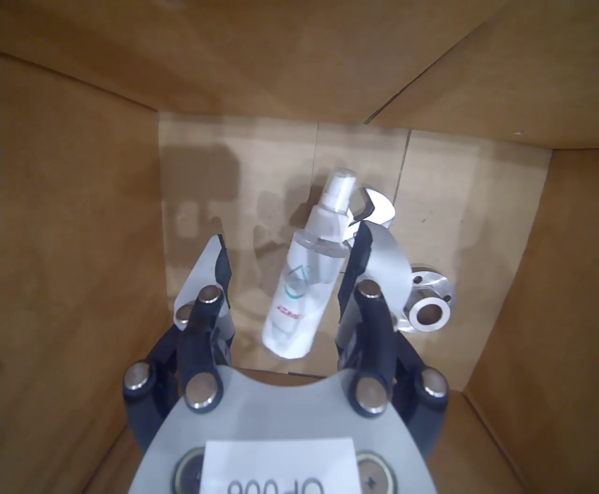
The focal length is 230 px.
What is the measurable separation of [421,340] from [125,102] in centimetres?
28.4

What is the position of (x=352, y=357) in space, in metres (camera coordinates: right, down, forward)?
(0.019, 0.037, 0.069)

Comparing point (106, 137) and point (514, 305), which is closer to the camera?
point (106, 137)

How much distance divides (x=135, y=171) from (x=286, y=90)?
0.365 ft

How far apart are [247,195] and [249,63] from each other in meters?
0.105

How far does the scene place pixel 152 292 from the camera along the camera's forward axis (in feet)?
0.596

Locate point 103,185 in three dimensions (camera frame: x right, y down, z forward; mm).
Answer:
(-103, -29, 120)

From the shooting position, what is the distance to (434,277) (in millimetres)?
167

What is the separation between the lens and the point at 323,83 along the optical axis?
0.287ft

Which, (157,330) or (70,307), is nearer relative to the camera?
(70,307)

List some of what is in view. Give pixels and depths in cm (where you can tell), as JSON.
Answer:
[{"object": "spray bottle", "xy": [299, 280]}, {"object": "box", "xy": [69, 187], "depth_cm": 10.0}, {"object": "metal flange", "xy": [427, 313], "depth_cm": 16.2}]

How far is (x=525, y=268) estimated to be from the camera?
0.162 m

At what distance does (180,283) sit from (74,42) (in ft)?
0.573

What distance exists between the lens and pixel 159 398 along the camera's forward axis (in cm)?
6.5

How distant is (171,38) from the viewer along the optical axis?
0.201 ft

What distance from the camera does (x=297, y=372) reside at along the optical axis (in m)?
0.216

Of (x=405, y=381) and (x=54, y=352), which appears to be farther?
(x=54, y=352)

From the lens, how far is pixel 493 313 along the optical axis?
0.185m
